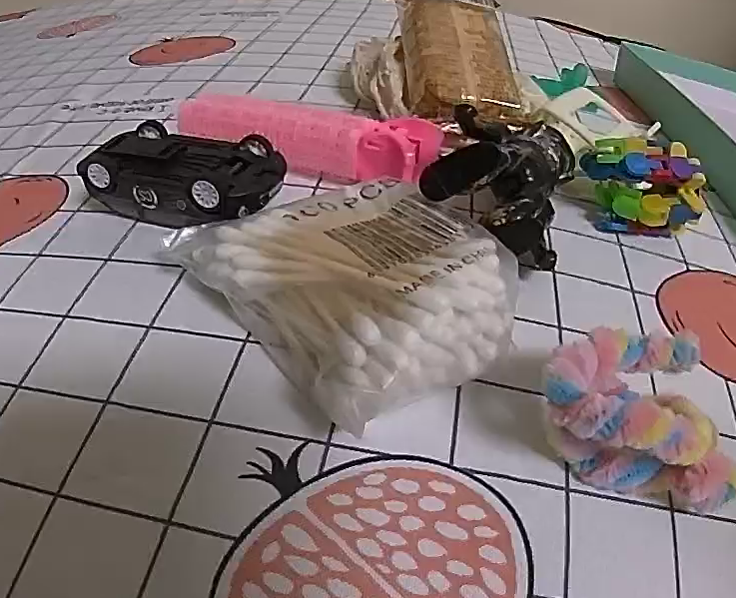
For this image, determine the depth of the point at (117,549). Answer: Close to 11.3 centimeters.
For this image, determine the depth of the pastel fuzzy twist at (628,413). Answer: Close to 11.5 centimeters.
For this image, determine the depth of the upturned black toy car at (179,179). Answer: Close to 18.9 centimeters.
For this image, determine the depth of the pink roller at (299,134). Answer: Close to 22.3 centimeters.
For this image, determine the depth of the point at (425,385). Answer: Close to 13.9 centimeters.
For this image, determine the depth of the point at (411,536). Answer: Close to 12.2 centimeters.
